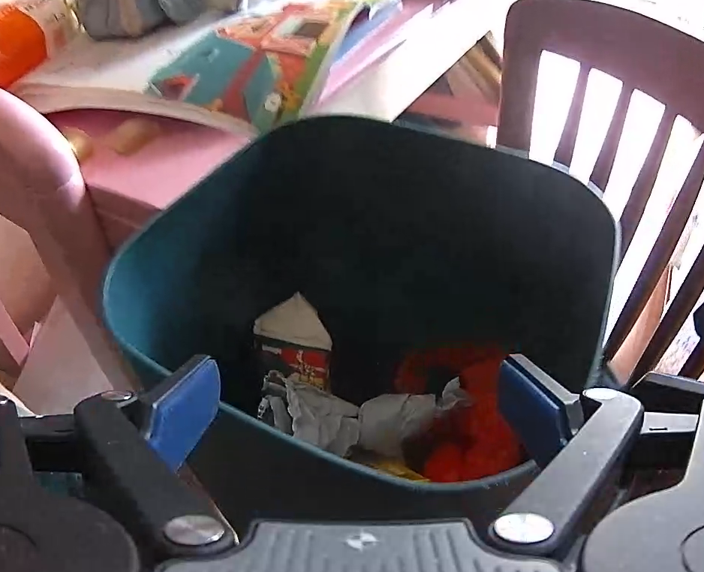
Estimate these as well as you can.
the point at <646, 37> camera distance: 42.4 centimeters
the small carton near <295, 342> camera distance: 37.4 centimeters
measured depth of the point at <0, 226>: 74.1 centimeters
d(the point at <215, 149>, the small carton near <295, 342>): 13.7 centimeters
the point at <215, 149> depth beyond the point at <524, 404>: 19.7 centimeters
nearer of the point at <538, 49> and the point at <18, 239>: the point at <538, 49>
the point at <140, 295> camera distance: 27.4 centimeters
